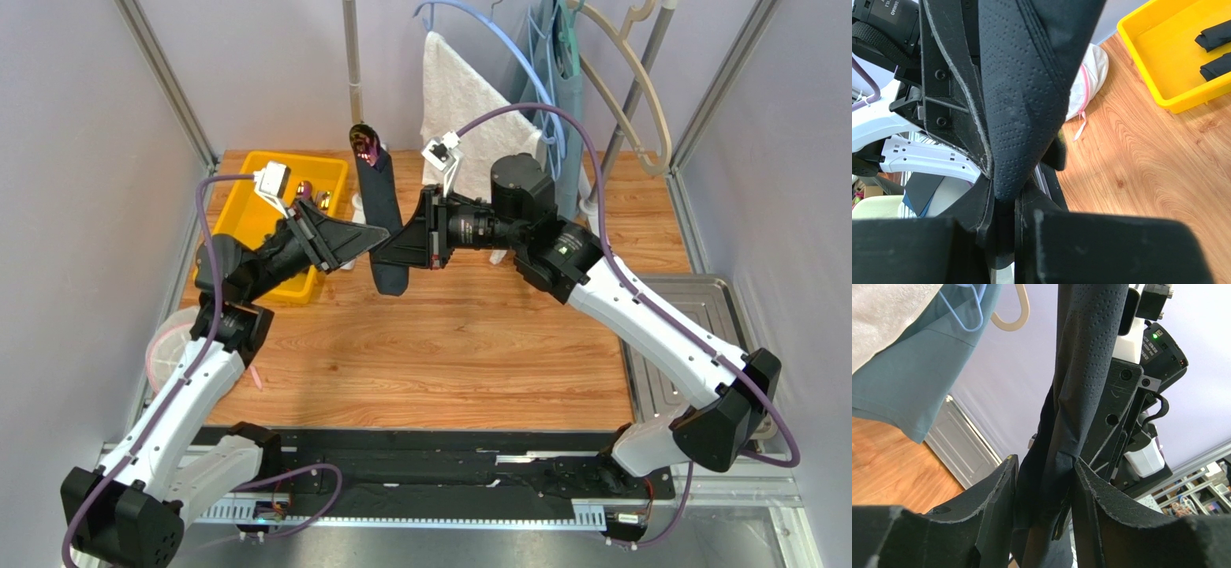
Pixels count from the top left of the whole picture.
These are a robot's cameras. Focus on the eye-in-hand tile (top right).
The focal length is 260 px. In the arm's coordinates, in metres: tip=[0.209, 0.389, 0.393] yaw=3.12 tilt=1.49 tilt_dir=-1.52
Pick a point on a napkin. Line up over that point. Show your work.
Napkin: pixel (1028, 89)
Going straight down, the gripper lands at: (1155, 256)
Error right in the image ≈ 0.056 m (measured parallel to the ground, though from here the point appears left of the landing spot)
Error up in the image ≈ -0.015 m (measured parallel to the ground, though from here the point appears above the landing spot)
Image right, in the arm's axes = (cos(yaw), sin(yaw)) = (cos(3.12), sin(3.12)) = (-1.000, 0.022)
Image up, in the arm's axes = (-sin(yaw), cos(yaw)) = (-0.022, -1.000)
Move = error right × image right + error up × image up = 0.056 × (-1.000, 0.022) + (-0.015) × (-0.022, -1.000) = (-0.056, 0.016) m
Goal = tip + move = (0.209, 0.389) + (-0.056, 0.016) = (0.153, 0.405) m
Length of the move = √((-0.056)² + 0.016²) = 0.058 m
Lined up to begin with (within 0.02 m)? 0.058 ≥ 0.02, so no
